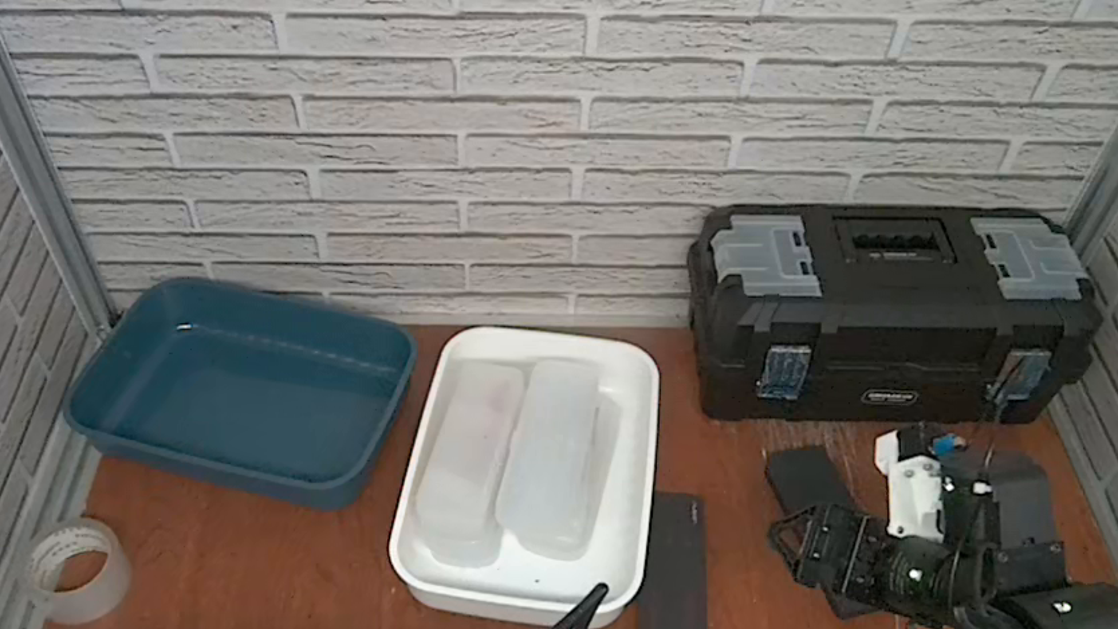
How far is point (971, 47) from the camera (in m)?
0.99
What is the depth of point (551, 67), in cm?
100.9
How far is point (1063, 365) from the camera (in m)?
1.03
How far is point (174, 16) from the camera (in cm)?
97.0
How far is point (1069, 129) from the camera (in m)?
1.07
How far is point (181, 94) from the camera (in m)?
1.03
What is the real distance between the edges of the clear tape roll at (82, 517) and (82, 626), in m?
0.11
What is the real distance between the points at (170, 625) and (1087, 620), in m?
0.79
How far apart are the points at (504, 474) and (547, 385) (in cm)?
12.9
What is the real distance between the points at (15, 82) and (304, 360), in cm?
42.1
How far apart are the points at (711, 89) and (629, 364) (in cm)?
30.9
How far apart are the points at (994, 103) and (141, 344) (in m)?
1.00
